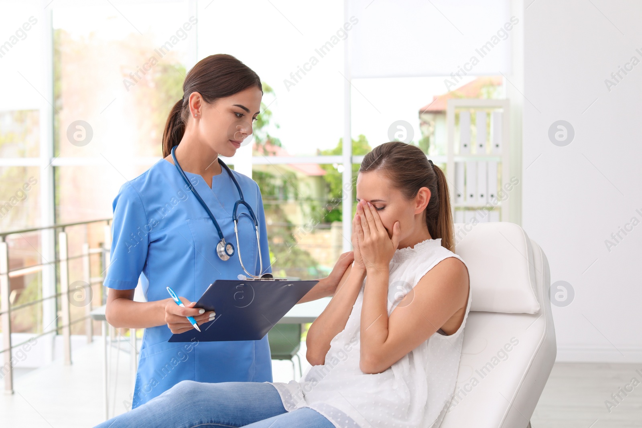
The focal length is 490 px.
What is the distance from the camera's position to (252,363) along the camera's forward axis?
4.37 ft

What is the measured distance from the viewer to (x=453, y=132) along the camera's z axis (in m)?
3.39

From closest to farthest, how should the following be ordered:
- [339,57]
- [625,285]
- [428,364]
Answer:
[428,364], [625,285], [339,57]

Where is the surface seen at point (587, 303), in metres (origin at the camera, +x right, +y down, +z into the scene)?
(1.79, 0.60, 3.26)

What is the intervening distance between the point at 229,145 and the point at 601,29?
3.06 meters

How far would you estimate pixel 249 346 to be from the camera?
1321mm

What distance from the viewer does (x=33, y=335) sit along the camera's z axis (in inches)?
158

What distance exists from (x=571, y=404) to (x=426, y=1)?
291cm

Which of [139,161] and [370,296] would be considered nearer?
[370,296]

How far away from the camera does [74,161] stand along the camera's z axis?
4137mm

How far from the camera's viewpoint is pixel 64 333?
353 cm

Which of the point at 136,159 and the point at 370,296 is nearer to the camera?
the point at 370,296

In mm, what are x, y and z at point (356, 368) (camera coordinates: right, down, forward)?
(84, 365, 1148)

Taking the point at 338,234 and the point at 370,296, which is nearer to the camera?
the point at 370,296

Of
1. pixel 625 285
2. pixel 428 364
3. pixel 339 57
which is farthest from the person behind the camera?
pixel 339 57

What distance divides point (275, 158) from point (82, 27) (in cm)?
199

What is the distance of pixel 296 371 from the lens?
3.25m

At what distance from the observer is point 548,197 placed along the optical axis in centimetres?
330

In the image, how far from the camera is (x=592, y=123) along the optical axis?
10.6ft

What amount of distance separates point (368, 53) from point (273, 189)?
4.30 ft

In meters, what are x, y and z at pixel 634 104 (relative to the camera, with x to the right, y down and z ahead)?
(2.07, -0.73, 3.21)

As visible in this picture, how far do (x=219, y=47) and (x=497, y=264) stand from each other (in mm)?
3296

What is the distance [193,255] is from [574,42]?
3106mm
